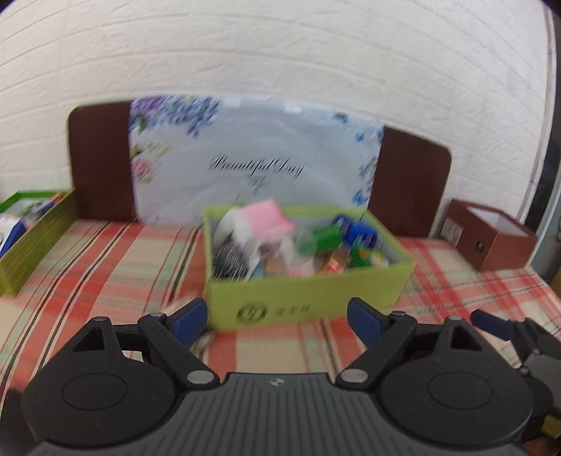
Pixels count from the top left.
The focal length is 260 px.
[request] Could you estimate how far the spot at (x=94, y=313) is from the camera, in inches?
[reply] 11 in.
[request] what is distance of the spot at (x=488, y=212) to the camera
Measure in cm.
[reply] 60 cm.
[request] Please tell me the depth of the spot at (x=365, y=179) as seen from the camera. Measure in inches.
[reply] 20 in.
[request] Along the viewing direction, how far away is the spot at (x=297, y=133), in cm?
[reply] 44 cm.
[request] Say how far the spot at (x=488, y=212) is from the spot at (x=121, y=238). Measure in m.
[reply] 0.95 m.
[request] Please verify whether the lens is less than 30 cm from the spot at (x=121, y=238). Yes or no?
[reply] No.
